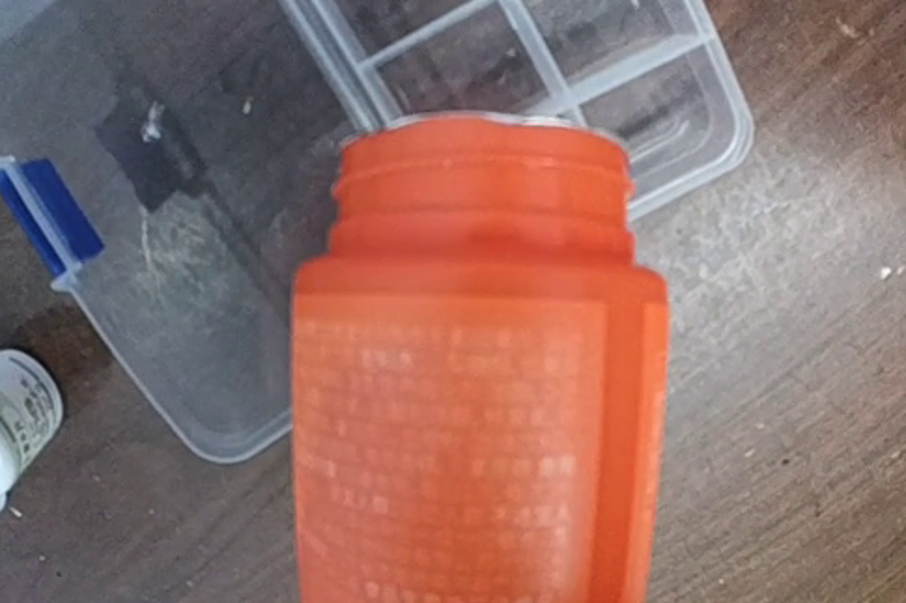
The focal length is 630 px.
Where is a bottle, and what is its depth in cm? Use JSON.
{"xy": [482, 323], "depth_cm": 6.3}
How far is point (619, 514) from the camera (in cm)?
6.9
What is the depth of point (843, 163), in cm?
13.3
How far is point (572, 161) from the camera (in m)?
0.071
